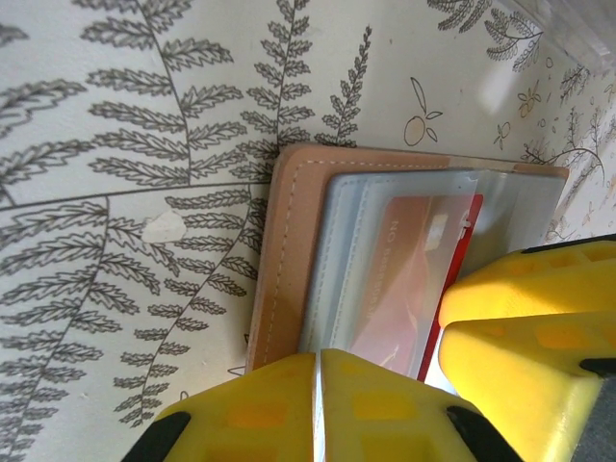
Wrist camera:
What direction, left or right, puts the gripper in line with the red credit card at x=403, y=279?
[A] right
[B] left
A
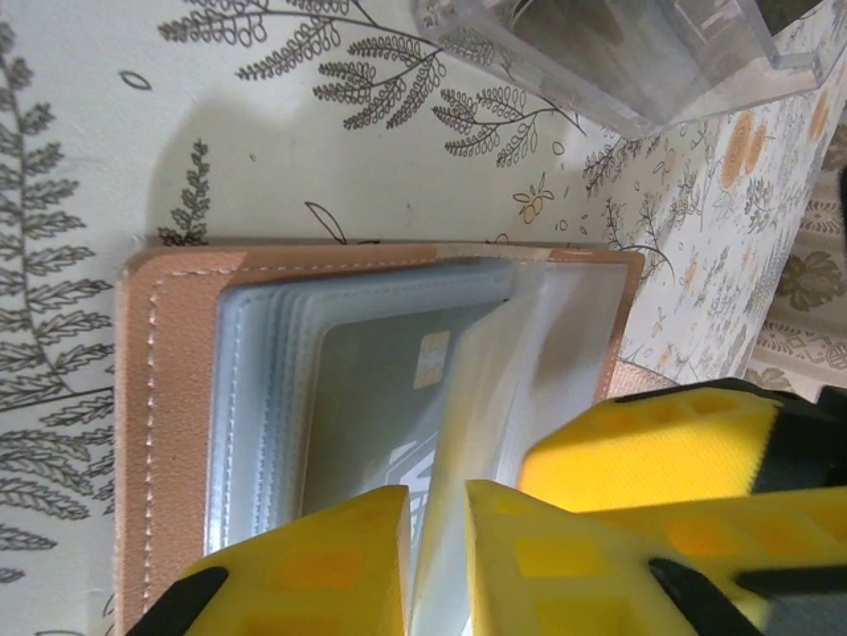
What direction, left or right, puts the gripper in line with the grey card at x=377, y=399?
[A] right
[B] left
B
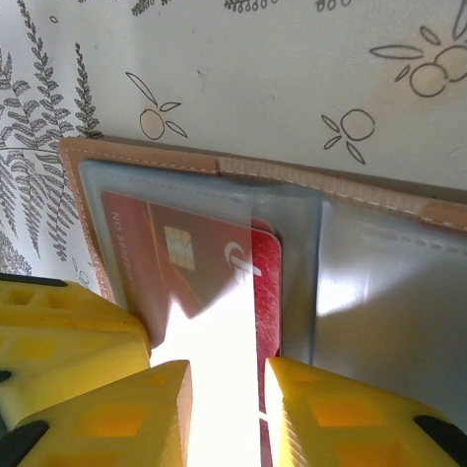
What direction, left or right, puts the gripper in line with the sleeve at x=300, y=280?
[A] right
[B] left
A
